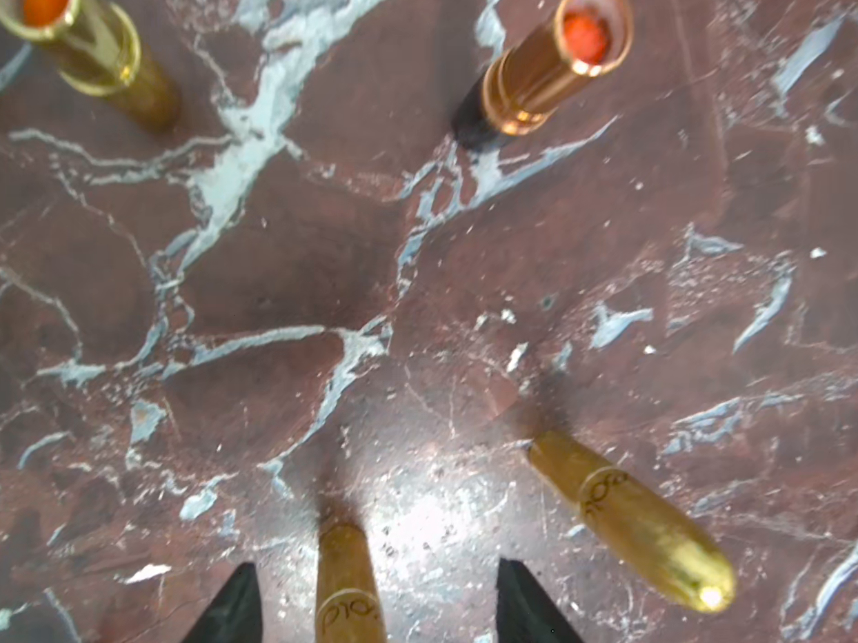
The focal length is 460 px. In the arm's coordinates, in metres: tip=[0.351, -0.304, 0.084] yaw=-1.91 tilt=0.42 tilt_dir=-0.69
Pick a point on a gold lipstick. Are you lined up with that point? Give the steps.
Gold lipstick: pixel (354, 629)
Spot straight below the gripper: (350, 458)
Error right in the picture ~ -0.004 m
Error up in the picture ~ -0.025 m
Picture right, in the arm's axes = (cos(yaw), sin(yaw)) = (cos(-1.91), sin(-1.91)) = (-0.333, -0.943)
Picture up, in the arm's axes = (-sin(yaw), cos(yaw)) = (0.943, -0.333)
Move = error right * picture right + error up * picture up = -0.004 * (-0.333, -0.943) + (-0.025) * (0.943, -0.333) = (-0.022, 0.012) m
Goal = tip + move = (0.351, -0.304) + (-0.022, 0.012) = (0.329, -0.292) m
Length of the move = sqrt((-0.022)**2 + 0.012**2) = 0.025 m
Lined up (within 0.02 m)? 0.025 >= 0.02, so no
